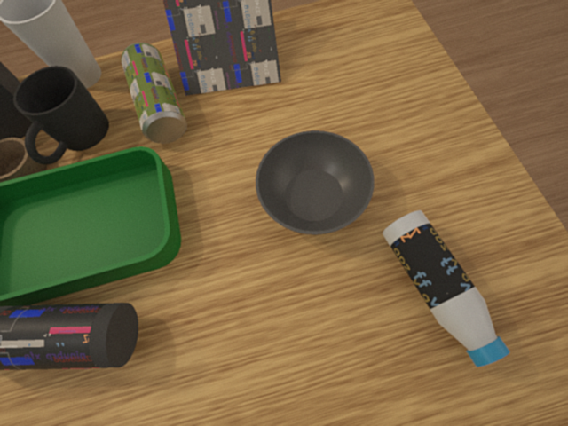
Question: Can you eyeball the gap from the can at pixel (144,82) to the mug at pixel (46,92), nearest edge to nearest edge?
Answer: ~4.4 cm.

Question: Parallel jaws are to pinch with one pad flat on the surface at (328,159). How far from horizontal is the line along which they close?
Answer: ~45 deg.

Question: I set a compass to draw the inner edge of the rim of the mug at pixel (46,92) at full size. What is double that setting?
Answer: ~6.8 cm.

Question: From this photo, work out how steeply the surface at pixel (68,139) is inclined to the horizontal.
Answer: ~86 deg.

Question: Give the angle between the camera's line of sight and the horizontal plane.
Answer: ~66 deg.

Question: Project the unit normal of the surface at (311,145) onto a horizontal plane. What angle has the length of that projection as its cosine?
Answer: ~30 deg.

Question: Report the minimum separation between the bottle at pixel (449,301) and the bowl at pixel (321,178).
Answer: ~2.8 cm.

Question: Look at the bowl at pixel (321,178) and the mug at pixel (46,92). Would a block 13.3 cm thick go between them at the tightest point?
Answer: Yes.

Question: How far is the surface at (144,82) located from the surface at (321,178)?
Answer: ~24.2 cm.

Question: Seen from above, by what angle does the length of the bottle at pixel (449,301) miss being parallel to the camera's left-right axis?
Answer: ~65 deg.

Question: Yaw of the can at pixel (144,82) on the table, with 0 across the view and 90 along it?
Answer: ~67 deg.

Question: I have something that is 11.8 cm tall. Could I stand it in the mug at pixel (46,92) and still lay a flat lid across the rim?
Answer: No.

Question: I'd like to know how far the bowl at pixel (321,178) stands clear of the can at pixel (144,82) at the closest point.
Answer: ~11.8 cm.

